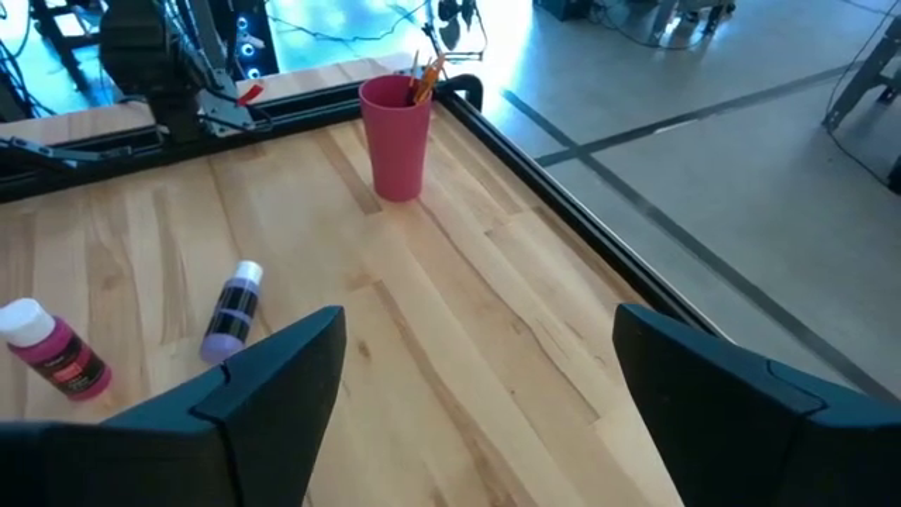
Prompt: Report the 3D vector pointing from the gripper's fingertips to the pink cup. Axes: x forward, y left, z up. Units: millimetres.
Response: (362, 64, 149)

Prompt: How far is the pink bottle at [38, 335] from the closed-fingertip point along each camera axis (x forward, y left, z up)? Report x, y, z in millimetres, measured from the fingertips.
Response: (208, 297, -42)

